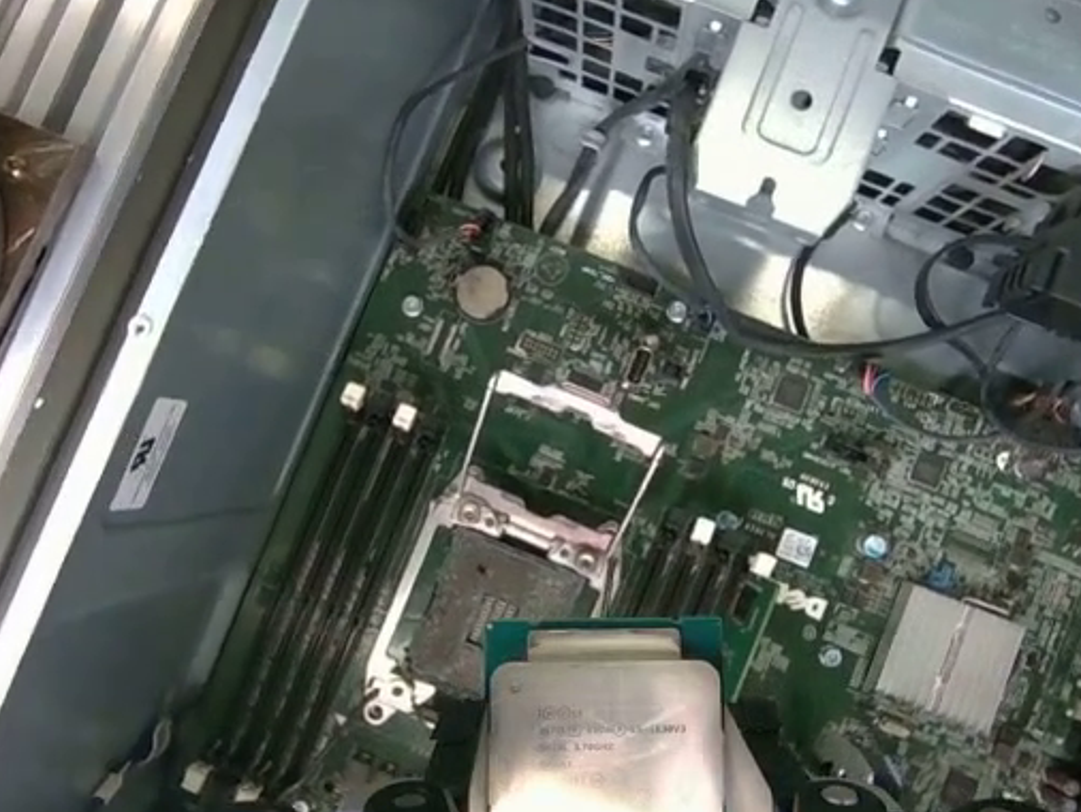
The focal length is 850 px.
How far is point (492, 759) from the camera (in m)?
0.15
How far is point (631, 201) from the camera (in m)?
0.34
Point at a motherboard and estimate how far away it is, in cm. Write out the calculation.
Position in the image: (545, 443)
Endpoints: (291, 483), (1074, 752)
Span in pixels = sqrt((1074 - 291)^2 + (752 - 483)^2) = 828 px
True span ≈ 30.7 cm
Distance = focal length * true span / span in pixels = 850 * 30.7 / 828 = 31.5 cm
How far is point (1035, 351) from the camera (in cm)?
32.3
